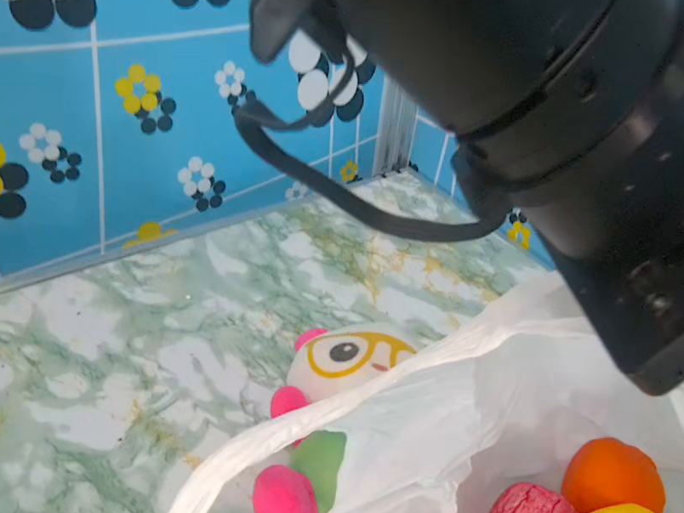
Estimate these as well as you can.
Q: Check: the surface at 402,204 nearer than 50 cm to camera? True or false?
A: false
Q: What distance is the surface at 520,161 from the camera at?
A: I'd estimate 13.4 cm.
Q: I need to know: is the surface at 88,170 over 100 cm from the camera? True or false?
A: false
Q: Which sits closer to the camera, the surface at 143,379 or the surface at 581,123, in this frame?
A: the surface at 581,123
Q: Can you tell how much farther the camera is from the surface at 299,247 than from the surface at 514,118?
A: Looks like 54.0 cm.
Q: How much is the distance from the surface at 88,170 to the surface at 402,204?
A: Looks like 37.2 cm.
